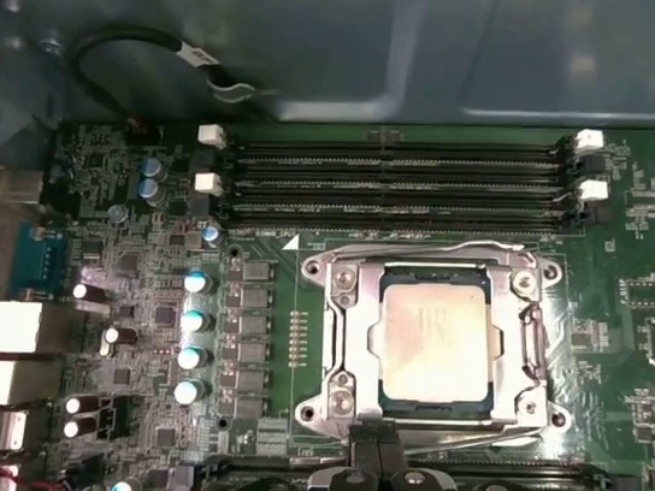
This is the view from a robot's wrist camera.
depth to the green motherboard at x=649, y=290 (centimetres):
18
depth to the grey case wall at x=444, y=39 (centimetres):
15
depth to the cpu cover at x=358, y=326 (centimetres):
18
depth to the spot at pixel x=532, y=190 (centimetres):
19
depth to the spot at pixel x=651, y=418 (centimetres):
17
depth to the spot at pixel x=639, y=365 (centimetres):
18
